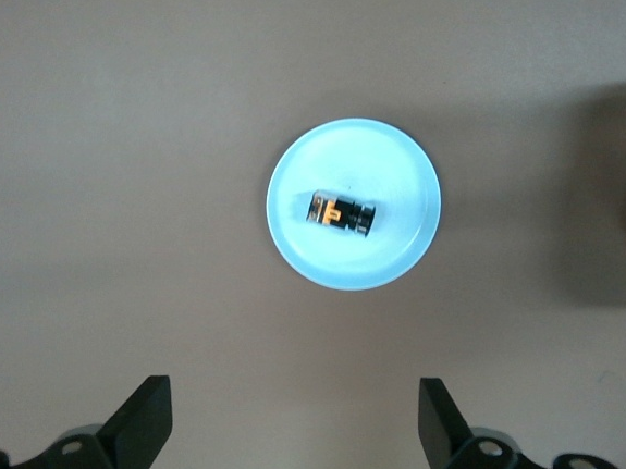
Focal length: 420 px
Distance of point (286,422) from camera < 10 inches? (yes/no)
No
Tell me the distance from the viewpoint to the plate. I need it in inches. Number only. (Use "can't see it" if it's out of view.)
17.7
Give me the depth of point (119,15). I need it in inches. Number only.
16.4
